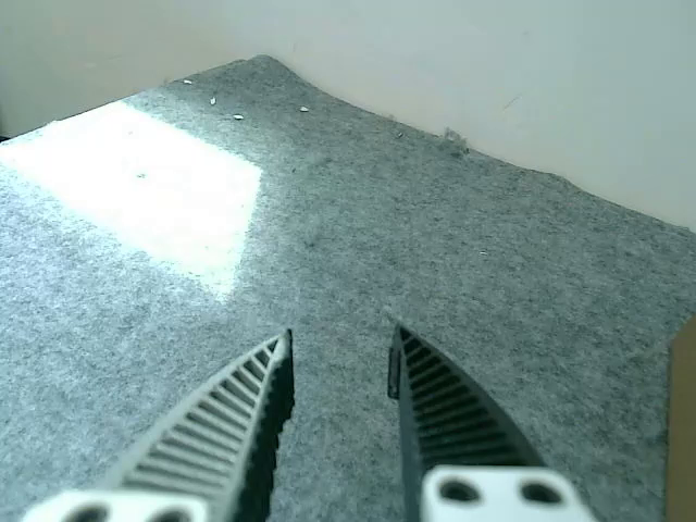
Compute the depth of pixel (256, 320) in camera coordinates.
~30.0 cm.
Judging by depth only, is pixel (307, 212) nearer to the viewer than pixel (365, 309)?
No.
I want to know how far pixel (468, 85) is from the camera.
~49.1 cm.
Distance of pixel (496, 235) from the lens?
~39.7 cm.
